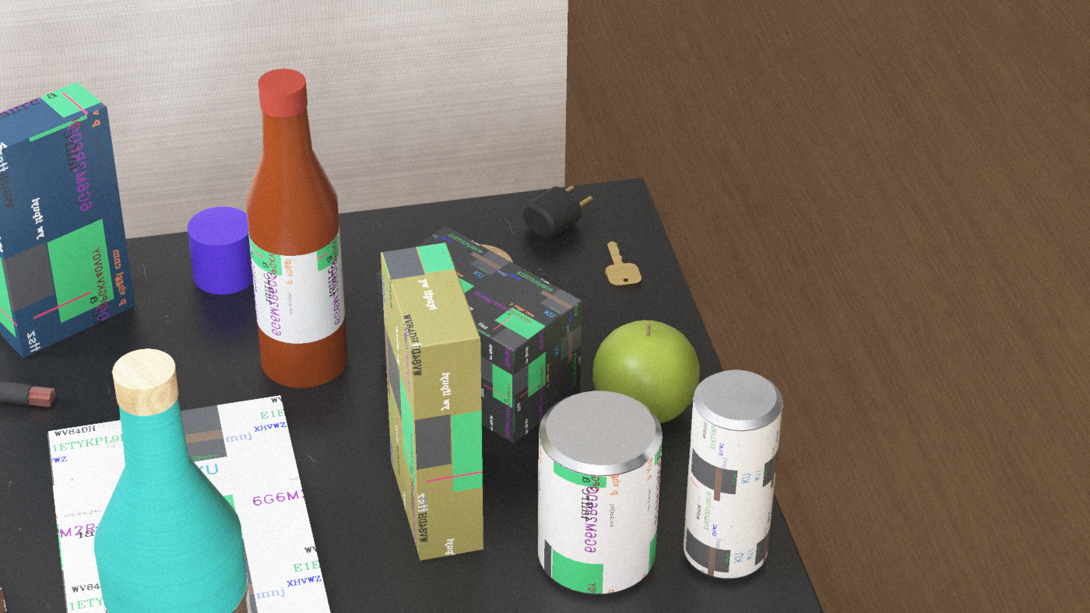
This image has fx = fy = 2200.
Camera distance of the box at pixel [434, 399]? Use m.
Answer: The z-distance from the camera to the box at pixel [434, 399] is 1.30m.
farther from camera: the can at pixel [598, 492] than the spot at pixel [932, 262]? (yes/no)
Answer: No
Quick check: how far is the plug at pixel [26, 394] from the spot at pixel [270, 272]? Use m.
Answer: The segment joining the plug at pixel [26, 394] and the spot at pixel [270, 272] has a length of 0.19m.
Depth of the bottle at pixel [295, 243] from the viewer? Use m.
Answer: The camera is separated from the bottle at pixel [295, 243] by 1.43m.
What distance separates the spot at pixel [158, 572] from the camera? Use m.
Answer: The spot at pixel [158, 572] lies at roughly 1.11m from the camera.
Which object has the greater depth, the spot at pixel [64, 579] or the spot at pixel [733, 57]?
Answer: Of the two, the spot at pixel [64, 579] and the spot at pixel [733, 57], the farther is the spot at pixel [733, 57].
